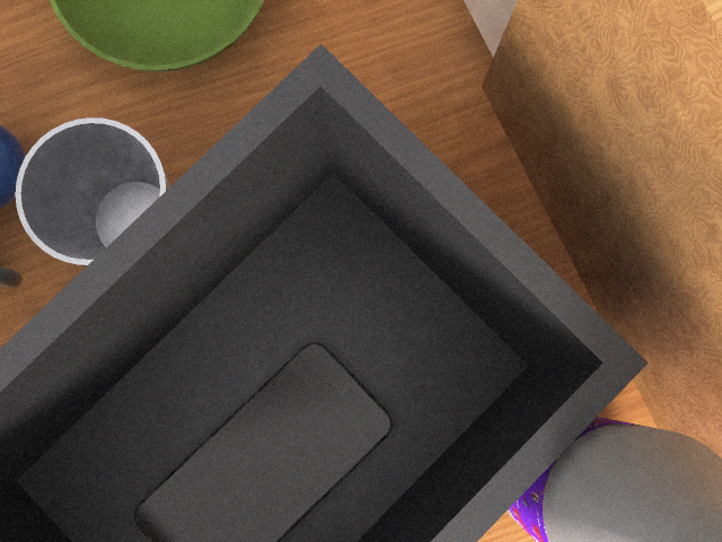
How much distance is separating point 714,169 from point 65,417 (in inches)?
14.62

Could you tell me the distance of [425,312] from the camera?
53.5 cm

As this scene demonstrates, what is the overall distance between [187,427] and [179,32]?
253 mm

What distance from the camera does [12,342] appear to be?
14.45 inches

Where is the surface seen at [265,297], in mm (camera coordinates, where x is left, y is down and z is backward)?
(60, 17, -537)

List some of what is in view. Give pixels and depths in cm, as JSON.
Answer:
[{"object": "cup", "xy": [86, 186], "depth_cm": 51.8}, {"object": "phone", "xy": [270, 456], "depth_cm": 51.7}]

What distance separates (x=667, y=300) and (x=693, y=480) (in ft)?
0.43

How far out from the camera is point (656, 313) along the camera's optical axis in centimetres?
44.1

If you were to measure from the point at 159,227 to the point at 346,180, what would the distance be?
0.580ft

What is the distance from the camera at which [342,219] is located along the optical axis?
0.54 meters

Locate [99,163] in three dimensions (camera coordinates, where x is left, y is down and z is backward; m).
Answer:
(0.155, -0.064, -0.507)

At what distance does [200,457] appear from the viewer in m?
0.52

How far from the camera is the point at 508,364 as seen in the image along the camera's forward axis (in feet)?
1.74

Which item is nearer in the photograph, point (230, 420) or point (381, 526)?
point (381, 526)

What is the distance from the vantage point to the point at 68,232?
49.7cm

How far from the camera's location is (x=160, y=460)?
525 mm
